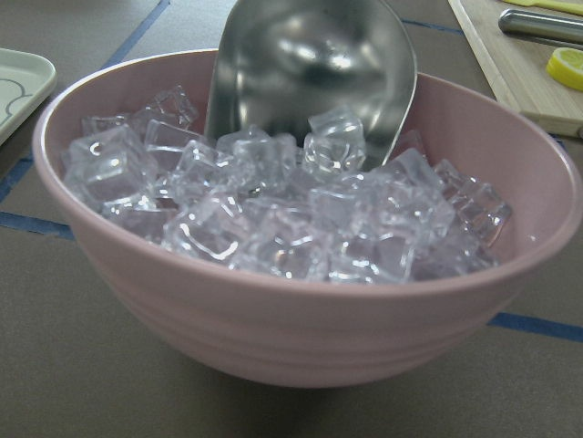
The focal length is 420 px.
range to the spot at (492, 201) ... 194 mm
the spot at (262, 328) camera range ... 107 mm
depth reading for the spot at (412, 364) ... 133 mm
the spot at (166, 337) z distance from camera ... 137 mm
